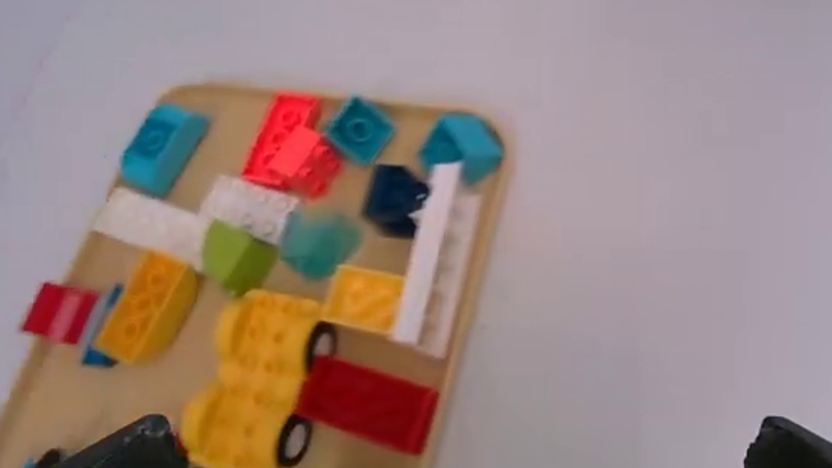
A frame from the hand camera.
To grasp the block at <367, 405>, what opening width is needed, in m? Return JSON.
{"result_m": 0.032}
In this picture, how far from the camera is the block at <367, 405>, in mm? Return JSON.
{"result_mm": 292}
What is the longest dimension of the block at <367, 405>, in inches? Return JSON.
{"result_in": 2.7}
